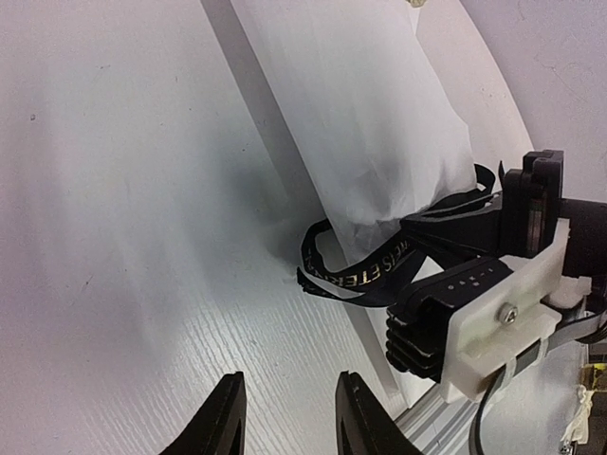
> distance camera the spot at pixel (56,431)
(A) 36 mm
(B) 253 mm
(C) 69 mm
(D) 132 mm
(D)
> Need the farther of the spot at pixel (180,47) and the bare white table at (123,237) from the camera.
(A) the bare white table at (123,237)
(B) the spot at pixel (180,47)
(B)
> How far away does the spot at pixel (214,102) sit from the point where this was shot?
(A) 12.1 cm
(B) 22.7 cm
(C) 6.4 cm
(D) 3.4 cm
(B)
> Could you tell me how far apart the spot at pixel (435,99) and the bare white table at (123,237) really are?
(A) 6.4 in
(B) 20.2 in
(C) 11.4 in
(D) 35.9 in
(C)
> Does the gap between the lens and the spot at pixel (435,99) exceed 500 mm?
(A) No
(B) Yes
(A)
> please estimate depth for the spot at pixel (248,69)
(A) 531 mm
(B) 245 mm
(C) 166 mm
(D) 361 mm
(B)
